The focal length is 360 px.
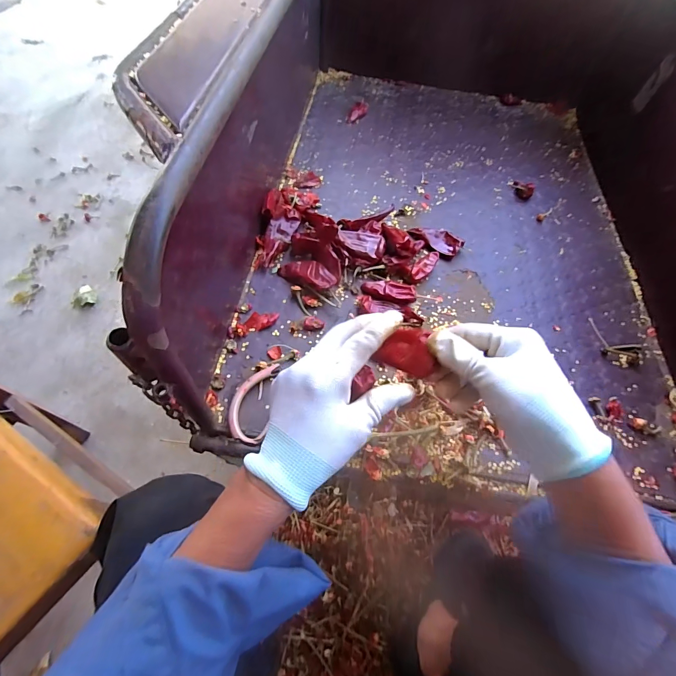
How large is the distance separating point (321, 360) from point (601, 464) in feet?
0.631

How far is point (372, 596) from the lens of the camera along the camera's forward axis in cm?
61.0

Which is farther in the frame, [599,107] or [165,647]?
[599,107]

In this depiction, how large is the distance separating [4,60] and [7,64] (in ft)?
0.085

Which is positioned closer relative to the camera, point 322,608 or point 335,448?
point 335,448

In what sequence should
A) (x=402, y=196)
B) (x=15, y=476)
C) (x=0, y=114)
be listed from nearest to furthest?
(x=15, y=476) < (x=402, y=196) < (x=0, y=114)

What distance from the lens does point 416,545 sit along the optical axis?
67.8 centimetres

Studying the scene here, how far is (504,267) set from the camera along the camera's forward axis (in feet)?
1.697

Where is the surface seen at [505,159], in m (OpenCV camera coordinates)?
(0.301, -0.319, 0.652)

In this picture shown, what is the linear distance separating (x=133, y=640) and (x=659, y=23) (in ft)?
3.109

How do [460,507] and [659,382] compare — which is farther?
[460,507]

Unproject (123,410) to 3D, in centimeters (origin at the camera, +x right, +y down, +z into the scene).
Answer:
(-46.3, 15.7, 78.6)

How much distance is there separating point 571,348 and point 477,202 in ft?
0.896

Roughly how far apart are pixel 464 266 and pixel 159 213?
0.409 m

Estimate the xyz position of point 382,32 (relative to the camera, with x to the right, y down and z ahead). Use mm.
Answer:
(90, -616, 735)

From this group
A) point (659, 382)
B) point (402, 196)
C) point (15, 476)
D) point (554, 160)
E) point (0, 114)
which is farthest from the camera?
point (0, 114)

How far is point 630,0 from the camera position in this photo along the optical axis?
23.39 inches

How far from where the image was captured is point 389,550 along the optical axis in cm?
64.2

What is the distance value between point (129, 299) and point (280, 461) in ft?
0.465

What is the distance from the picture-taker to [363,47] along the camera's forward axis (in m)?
0.745

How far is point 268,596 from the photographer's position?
25.4 cm

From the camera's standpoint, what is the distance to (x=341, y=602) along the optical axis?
0.586 m

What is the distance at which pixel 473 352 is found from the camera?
0.283 metres
